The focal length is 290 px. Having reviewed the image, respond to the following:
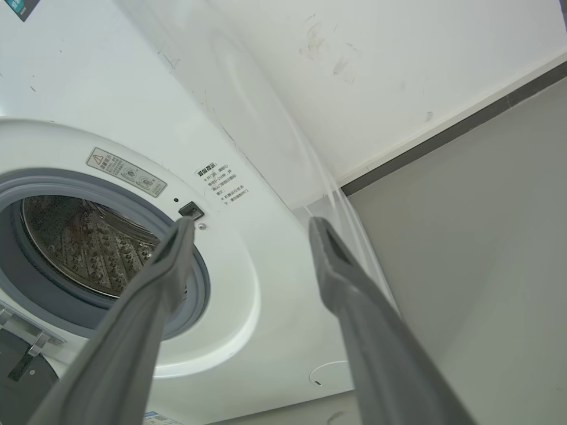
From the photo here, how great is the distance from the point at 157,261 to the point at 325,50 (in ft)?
2.629

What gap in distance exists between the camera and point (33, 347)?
0.439 meters

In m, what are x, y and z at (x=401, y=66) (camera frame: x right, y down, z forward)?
(0.302, -0.376, 0.776)

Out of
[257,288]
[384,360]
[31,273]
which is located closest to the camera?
[384,360]

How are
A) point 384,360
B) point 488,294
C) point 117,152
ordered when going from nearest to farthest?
1. point 384,360
2. point 117,152
3. point 488,294

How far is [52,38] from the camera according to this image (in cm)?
20.1

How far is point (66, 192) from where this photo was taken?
29.9cm

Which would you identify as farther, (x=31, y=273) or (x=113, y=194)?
(x=31, y=273)

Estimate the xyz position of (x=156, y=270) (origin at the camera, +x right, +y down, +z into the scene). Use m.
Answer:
(-0.037, 0.017, 0.081)

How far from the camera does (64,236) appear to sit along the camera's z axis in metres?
0.596

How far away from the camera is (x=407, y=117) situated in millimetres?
853

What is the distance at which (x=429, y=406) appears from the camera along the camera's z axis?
0.182ft

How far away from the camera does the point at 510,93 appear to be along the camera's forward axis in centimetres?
81.0

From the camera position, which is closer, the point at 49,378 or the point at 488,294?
the point at 49,378

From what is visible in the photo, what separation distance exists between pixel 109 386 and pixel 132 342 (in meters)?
0.010

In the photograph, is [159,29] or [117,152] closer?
[159,29]

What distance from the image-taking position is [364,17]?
70.8 centimetres

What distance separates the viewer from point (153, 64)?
0.217 meters

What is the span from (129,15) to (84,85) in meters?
0.070

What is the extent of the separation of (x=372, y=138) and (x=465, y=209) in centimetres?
31.7

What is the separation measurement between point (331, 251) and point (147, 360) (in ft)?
0.199

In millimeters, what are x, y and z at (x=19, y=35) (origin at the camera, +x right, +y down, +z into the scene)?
(-210, -142, 198)
